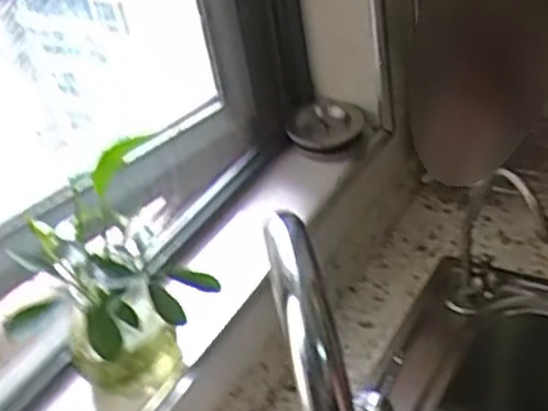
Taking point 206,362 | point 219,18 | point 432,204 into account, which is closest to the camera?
point 206,362

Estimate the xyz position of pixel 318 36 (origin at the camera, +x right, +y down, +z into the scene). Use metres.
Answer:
(0.048, -0.183, 0.888)

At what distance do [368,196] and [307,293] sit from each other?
1.735ft

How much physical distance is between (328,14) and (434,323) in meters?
0.34

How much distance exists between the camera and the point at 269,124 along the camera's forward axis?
894 mm

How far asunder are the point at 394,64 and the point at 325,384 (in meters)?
0.58

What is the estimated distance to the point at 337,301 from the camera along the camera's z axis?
85.2 centimetres

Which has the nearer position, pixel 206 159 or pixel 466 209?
pixel 466 209

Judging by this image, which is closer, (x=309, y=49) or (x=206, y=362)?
(x=206, y=362)

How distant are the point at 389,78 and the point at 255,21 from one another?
0.518ft

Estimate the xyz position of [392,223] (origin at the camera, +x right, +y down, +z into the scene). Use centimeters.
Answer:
(13.6, 2.1, 93.2)

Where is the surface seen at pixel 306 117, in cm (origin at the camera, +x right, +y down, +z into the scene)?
(3.6, -9.8, 90.5)

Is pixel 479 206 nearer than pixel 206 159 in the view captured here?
Yes

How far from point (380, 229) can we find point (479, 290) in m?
0.15

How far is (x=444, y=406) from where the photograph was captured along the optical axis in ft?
3.05

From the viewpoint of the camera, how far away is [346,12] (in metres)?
0.86

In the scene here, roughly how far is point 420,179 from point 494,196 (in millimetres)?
89

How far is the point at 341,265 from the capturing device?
2.746 feet

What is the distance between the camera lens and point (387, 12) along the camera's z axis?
0.85 meters

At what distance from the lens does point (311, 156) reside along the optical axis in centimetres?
87.4

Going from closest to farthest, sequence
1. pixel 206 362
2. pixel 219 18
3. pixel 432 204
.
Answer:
pixel 206 362
pixel 219 18
pixel 432 204

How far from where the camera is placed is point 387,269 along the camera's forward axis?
2.906 feet

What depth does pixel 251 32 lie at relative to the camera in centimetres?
88.3
